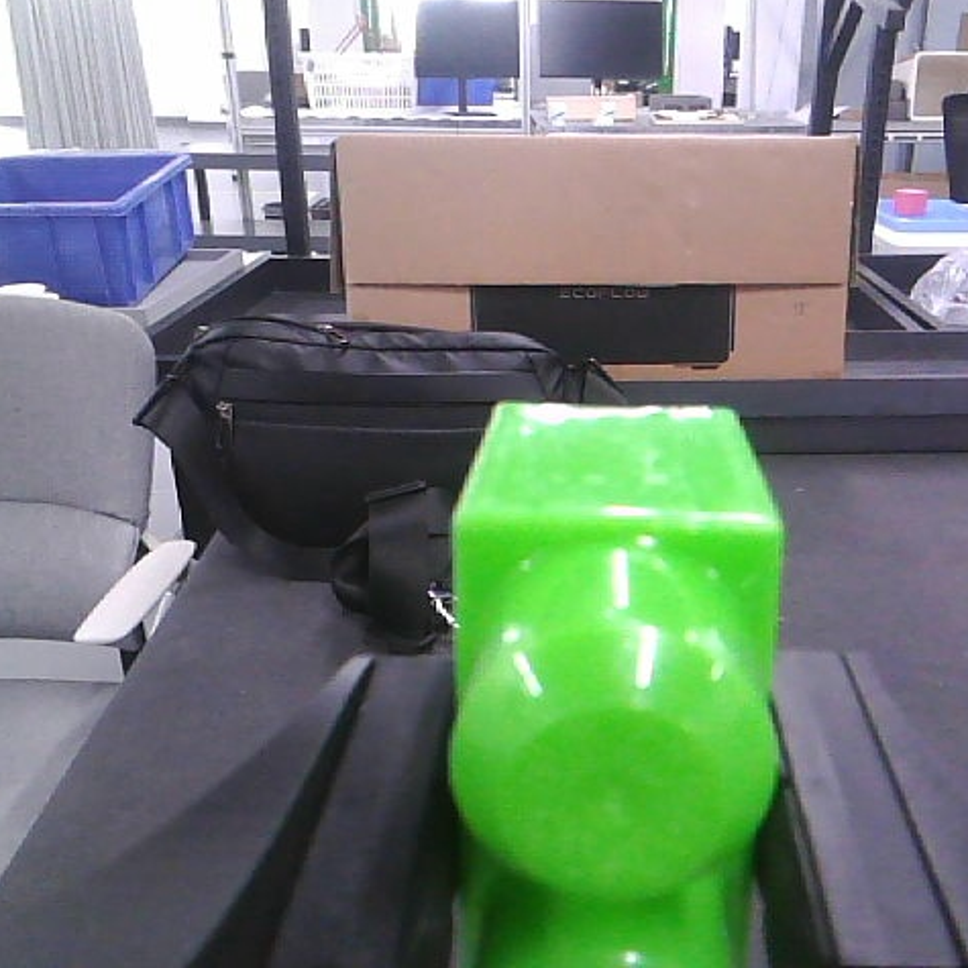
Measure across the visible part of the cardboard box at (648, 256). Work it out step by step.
Real size ≈ 45.2 cm
Edges: (343, 256), (850, 256)
Size in the image = 850 - 343 = 507 px
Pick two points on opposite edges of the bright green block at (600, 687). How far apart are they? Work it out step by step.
Real size ≈ 2.6 cm
Edges: (458, 686), (769, 689)
Size in the image = √((769 - 458)² + (689 - 686)²) = 311 px
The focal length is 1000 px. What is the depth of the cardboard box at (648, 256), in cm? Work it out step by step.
Distance = focal length · real size / size in the image = 1000 · 45.2 / 507 = 89.2 cm
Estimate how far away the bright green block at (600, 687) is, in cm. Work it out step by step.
Distance = focal length · real size / size in the image = 1000 · 2.6 / 311 = 8.4 cm
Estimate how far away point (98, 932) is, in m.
0.065
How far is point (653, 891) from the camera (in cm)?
8.1
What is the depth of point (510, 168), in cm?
86.5
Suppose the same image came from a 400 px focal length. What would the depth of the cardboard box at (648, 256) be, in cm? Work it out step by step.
Distance = focal length · real size / size in the image = 400 · 45.2 / 507 = 35.7 cm
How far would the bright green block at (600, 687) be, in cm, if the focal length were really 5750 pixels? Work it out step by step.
Distance = focal length · real size / size in the image = 5750 · 2.6 / 311 = 48.1 cm
